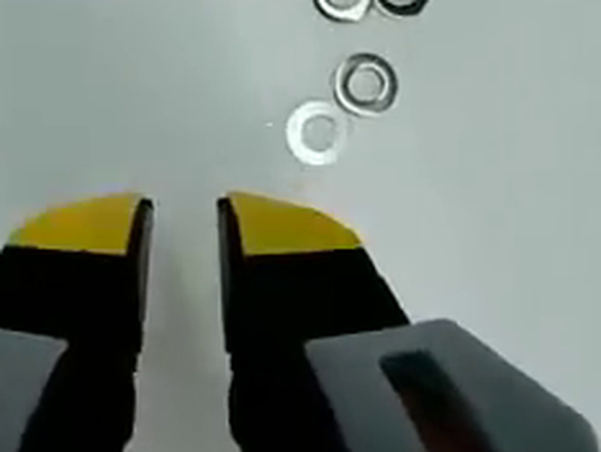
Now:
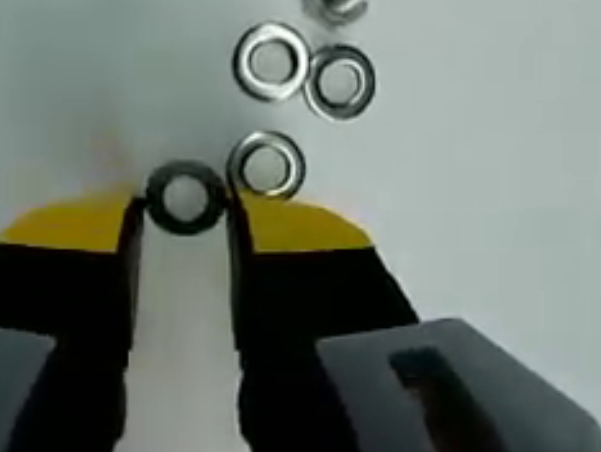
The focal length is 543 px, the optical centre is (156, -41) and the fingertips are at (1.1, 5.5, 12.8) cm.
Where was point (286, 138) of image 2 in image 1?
[372, 56]
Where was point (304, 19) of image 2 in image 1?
out of view
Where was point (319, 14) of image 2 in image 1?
out of view
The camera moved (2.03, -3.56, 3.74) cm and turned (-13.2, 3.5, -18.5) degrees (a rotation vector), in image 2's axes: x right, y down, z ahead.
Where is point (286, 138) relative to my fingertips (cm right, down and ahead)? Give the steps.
Match in image 1: (372, 56)
Lens distortion: large, but it has little effect on this depth
Without the rotation = (372, 56) rotated by (13.2, -3.5, 18.5) degrees = (310, -14)
Parallax in y = -14 - 138 = -152 px
Pixels from centre = -14 - (-41) = 27 px
Depth = (focal length · move down - pixels from centre · move ahead) / parallax = (543 · (-3.56) - 27 · 3.74) / (-152) = (-1933.08 - 100.98) / (-152) = -2034.06 / (-152) = 13.4 cm
Right of the camera ≈ 3.4 cm
Down from the camera ≈ 4.7 cm
From the fingertips = (right, down, depth) - fingertips = (3.4, 4.7, 13.4) - (1.1, 5.5, 12.8) = (2.3, -0.8, 0.6) cm
Between the fingers? maybe
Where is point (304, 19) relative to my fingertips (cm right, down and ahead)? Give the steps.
Match in image 1: out of view, so can't triangulate
Depth ≈ 13.6 cm
Right of the camera = (x - centre x) · depth / focal length = (304 - 156) · 13.6 / 543 = 3.7 cm
Down from the camera = (y - centre y) · depth / focal length = (19 - (-41)) · 13.6 / 543 = 1.5 cm
From the fingertips = (right, down, depth) - fingertips = (3.7, 1.5, 13.6) - (1.1, 5.5, 12.8) = (2.6, -4.0, 0.8) cm
Between the fingers? no
